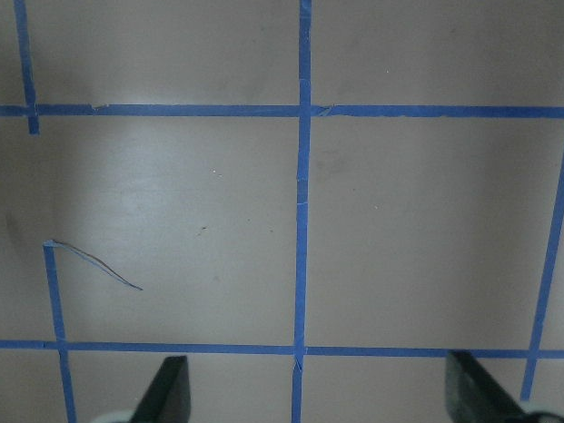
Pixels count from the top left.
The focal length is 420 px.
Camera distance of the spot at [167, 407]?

I'd estimate 11.9 centimetres.

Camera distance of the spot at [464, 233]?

I'd estimate 40.0 centimetres.

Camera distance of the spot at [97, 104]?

I'd estimate 37.8 centimetres.

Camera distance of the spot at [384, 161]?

I'd estimate 38.4 centimetres.

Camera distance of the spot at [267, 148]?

I'd estimate 38.4 centimetres.

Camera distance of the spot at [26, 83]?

I'd estimate 37.4 centimetres.

